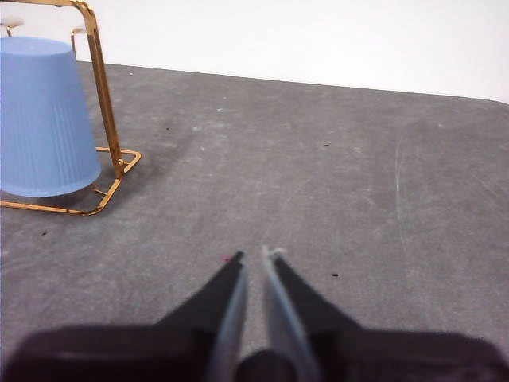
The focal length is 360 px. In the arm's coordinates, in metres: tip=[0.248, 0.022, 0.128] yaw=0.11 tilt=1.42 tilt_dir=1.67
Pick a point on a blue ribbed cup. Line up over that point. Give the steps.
Blue ribbed cup: at (48, 154)
Where the gripper would land: below the picture
Error right in the picture ≈ -0.158 m
Error up in the picture ≈ 0.149 m
Picture right, in the arm's axes = (cos(yaw), sin(yaw)) = (cos(0.11), sin(0.11)) = (0.994, 0.110)
Picture up, in the arm's axes = (-sin(yaw), cos(yaw)) = (-0.110, 0.994)
Move = error right × picture right + error up × picture up = -0.158 × (0.994, 0.110) + 0.149 × (-0.110, 0.994) = (-0.173, 0.131) m
Goal = tip + move = (0.248, 0.022) + (-0.173, 0.131) = (0.075, 0.153) m
Distance to move = √((-0.173)² + 0.131²) = 0.217 m
Lined up before moving (within 0.02 m)? 0.217 ≥ 0.02, so no
